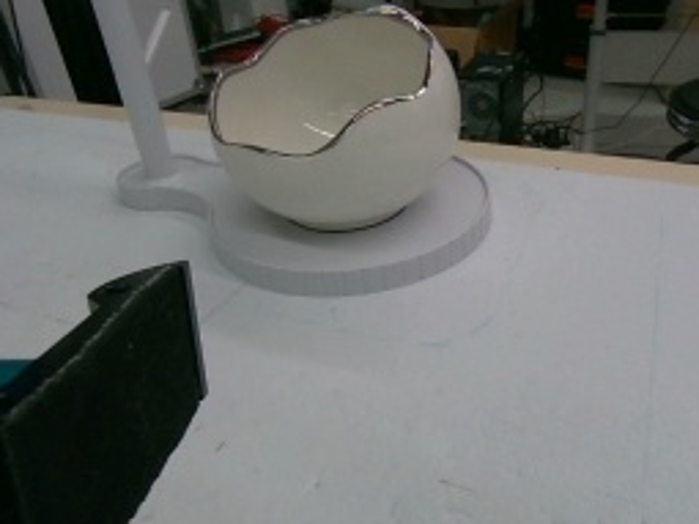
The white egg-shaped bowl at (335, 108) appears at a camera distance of 35.7 centimetres.
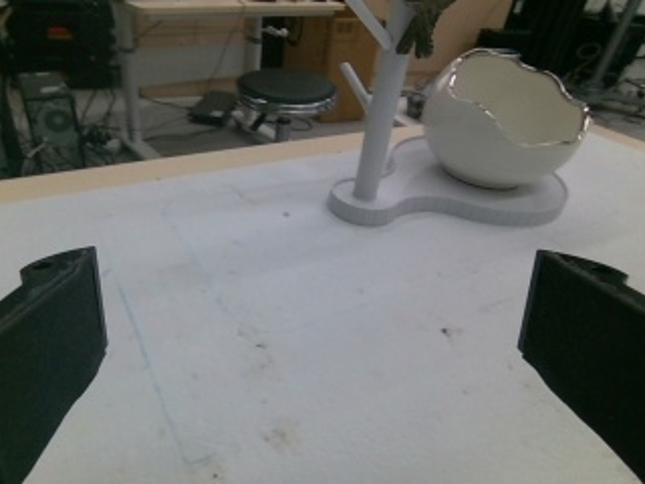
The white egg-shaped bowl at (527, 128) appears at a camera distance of 42.1 centimetres.
